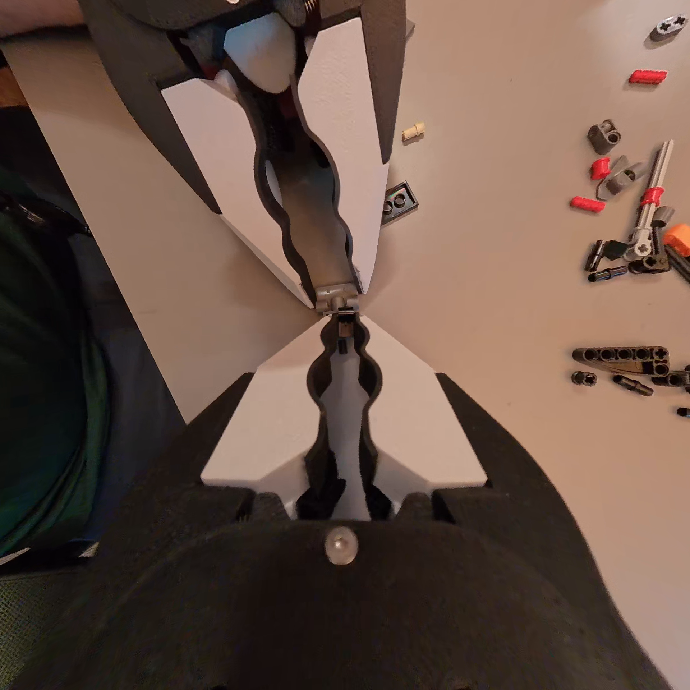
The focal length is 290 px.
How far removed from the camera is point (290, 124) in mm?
173

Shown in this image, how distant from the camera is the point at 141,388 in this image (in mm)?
255

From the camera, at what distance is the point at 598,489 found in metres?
0.15

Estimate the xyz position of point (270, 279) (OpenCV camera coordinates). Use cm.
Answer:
(-4.4, -3.9, 17.2)

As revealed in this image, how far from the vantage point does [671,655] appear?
14.4 cm

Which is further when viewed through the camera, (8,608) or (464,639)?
(8,608)

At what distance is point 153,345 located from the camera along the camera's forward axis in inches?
6.95

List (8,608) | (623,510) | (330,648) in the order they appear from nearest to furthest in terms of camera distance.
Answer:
1. (330,648)
2. (623,510)
3. (8,608)

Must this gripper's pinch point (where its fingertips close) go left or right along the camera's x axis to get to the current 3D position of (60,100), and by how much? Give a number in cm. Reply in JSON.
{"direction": "left", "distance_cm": 18.6}

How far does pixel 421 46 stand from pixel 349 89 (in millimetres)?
120

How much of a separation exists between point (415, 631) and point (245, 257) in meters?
0.18

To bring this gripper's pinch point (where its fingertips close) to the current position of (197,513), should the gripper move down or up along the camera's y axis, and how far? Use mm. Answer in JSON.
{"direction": "down", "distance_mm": 48}

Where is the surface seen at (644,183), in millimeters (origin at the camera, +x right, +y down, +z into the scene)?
(160, -87, 155)

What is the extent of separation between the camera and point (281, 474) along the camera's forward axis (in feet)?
0.21

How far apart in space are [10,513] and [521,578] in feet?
1.01

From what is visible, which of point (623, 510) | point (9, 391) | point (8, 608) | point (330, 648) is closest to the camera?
point (330, 648)

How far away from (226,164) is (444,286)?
0.393 ft

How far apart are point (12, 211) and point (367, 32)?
0.26 meters

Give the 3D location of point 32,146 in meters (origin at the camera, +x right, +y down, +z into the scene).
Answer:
(-0.277, -0.176, 0.257)

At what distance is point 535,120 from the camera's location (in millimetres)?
161

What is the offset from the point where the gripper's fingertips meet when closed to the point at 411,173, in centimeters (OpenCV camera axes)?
(3.8, -8.4, 1.4)

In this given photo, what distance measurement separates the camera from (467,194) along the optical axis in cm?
16.3

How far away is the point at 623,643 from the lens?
43mm

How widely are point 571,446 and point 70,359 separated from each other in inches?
13.14

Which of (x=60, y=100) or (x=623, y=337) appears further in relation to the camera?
(x=60, y=100)

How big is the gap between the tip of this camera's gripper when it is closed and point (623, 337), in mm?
147
